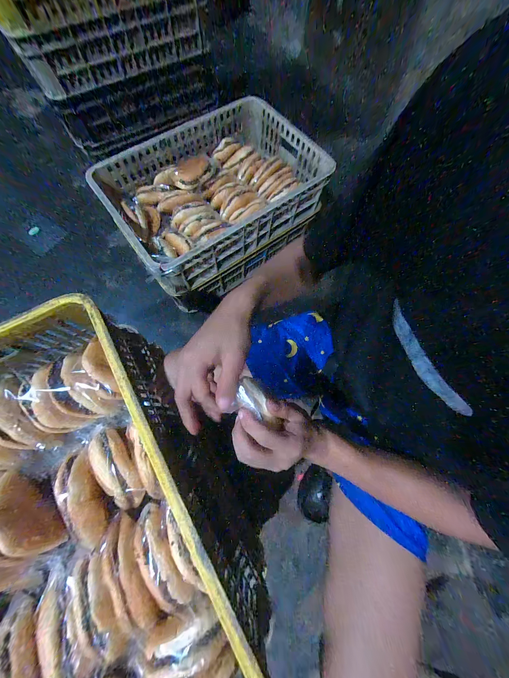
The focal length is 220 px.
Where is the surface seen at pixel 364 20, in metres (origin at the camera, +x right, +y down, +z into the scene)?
(0.168, -0.487, 0.337)

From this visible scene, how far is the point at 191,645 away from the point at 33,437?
0.37 meters

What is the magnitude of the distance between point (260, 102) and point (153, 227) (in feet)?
1.86

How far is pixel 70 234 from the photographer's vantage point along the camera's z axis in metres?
0.59

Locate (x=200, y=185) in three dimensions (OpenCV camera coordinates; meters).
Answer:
(-0.164, -0.466, 0.671)

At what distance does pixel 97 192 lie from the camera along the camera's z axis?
0.58 metres

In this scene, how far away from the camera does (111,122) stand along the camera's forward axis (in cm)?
80.2

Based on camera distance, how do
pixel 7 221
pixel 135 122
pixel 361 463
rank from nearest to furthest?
pixel 361 463 < pixel 7 221 < pixel 135 122

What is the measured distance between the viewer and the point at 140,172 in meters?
0.68

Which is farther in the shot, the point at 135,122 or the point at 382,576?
the point at 135,122

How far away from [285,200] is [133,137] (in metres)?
0.75

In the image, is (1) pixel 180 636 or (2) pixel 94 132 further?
(2) pixel 94 132

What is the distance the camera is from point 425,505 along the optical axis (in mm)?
261

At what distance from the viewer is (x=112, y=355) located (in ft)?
1.05

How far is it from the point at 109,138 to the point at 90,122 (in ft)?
0.23

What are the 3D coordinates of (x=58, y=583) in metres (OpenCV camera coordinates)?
(-0.282, 0.352, 0.318)

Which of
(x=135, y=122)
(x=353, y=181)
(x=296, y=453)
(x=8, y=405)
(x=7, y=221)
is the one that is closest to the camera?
(x=296, y=453)

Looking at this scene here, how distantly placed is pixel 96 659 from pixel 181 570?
0.455 feet

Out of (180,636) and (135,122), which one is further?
(135,122)

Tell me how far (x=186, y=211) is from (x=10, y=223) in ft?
1.37

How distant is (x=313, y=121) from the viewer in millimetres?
824

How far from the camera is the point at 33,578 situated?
0.34 meters

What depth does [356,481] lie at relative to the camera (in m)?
0.28
